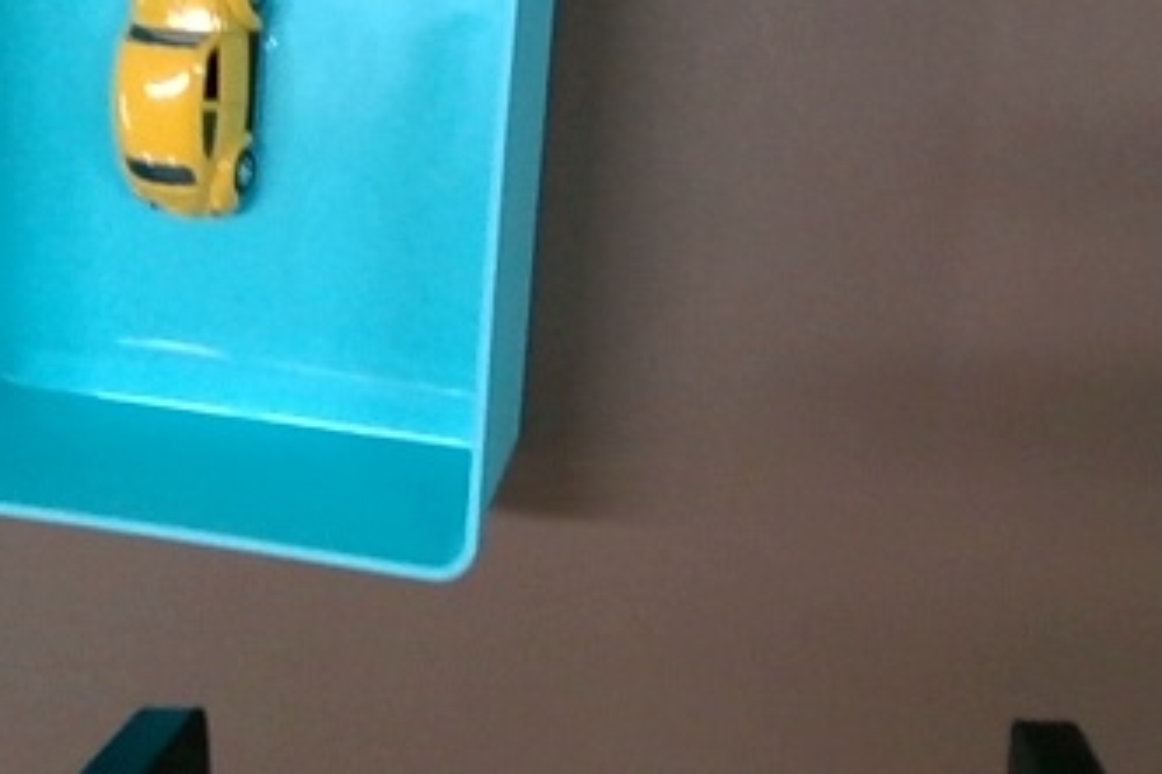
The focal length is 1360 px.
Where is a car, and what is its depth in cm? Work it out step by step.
Pixel: (183, 85)
Opposite edges: (118, 72), (258, 81)
Span in the image = √((258 - 118)² + (81 - 72)²) = 140 px
Physical span ≈ 4.9 cm
Distance from the camera = focal length × physical span / span in the image = 1360 × 4.9 / 140 = 47.6 cm
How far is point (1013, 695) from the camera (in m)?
0.54
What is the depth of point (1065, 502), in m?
0.52
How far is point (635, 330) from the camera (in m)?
0.53
